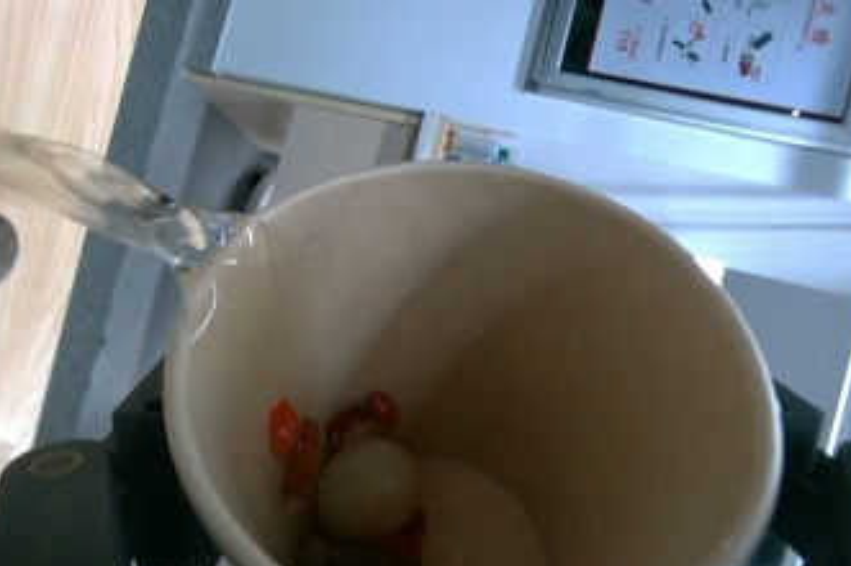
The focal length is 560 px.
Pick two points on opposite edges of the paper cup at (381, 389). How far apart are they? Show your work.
True size ≈ 7.4 cm
Endpoints: (165, 389), (770, 389)
Apparent size = 770 - 165 = 605 px
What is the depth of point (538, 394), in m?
0.119
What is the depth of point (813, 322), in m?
2.049
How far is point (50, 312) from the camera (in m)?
0.414
